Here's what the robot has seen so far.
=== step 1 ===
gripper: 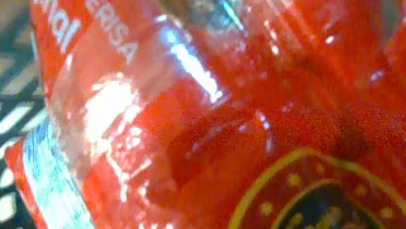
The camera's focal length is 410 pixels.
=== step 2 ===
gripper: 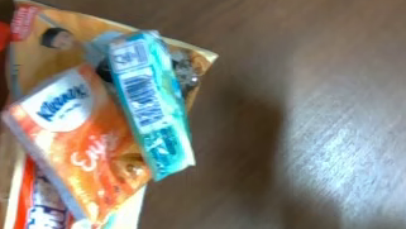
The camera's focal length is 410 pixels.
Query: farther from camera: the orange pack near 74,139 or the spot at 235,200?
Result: The spot at 235,200, it's more distant.
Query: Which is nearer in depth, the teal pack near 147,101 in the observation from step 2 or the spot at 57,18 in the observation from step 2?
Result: It's the teal pack near 147,101 in the observation from step 2.
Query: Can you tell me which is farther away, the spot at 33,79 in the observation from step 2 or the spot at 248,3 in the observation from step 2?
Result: It would be the spot at 248,3 in the observation from step 2.
